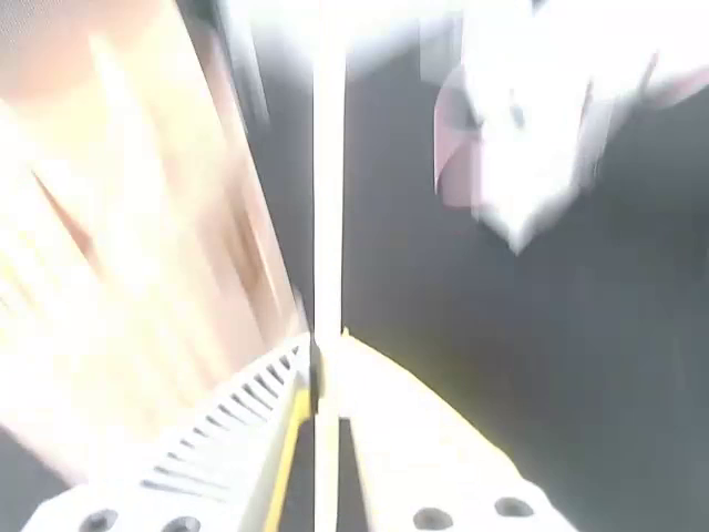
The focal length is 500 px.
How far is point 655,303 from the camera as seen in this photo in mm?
334

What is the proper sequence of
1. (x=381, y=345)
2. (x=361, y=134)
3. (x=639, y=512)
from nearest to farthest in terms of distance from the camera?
(x=639, y=512) → (x=381, y=345) → (x=361, y=134)

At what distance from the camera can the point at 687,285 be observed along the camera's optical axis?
34.0 cm

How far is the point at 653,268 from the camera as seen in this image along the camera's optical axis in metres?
0.352

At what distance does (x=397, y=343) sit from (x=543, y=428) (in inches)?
4.06

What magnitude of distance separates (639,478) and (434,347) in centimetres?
13.1

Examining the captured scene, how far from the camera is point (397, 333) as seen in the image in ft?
1.150

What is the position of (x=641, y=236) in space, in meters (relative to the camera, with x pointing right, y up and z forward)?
(0.220, 0.018, 0.372)

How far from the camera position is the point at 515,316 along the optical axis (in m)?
0.342

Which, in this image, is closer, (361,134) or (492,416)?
(492,416)

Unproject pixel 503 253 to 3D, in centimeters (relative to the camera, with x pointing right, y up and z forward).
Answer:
(12.2, 0.6, 38.2)

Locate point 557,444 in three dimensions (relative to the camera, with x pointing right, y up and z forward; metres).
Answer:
(0.120, -0.103, 0.282)

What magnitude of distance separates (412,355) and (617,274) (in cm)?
15.6

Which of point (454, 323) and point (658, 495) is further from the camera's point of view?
point (454, 323)

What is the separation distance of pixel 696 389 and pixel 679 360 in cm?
2.0

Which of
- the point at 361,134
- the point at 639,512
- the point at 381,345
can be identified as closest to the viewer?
the point at 639,512

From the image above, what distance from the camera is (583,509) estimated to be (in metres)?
0.258

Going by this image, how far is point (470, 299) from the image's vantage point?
0.358 m

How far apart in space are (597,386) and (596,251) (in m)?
0.113

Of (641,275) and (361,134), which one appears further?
(361,134)

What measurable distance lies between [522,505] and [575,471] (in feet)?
0.760

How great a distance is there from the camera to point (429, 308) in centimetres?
35.9

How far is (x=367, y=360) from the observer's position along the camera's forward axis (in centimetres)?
12.4
